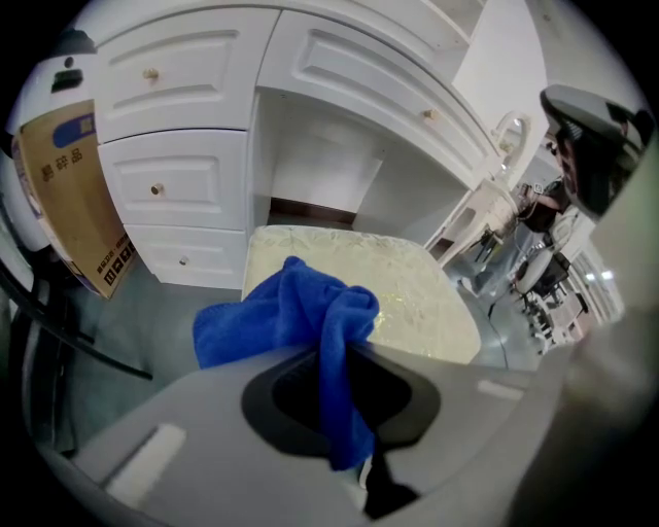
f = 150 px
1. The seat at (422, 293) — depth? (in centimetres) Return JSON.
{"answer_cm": 19.9}
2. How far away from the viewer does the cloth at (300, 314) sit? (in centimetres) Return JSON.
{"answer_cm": 10.3}
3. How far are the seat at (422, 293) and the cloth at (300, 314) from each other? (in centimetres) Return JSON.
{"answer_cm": 17.8}
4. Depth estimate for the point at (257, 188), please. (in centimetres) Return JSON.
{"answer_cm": 38.0}
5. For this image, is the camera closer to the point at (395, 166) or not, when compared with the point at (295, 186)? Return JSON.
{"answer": true}
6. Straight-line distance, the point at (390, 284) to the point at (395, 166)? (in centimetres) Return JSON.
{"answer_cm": 77.4}
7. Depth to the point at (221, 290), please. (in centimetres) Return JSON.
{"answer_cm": 49.6}
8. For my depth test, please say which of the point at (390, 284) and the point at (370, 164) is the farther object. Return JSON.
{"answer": "point at (370, 164)"}
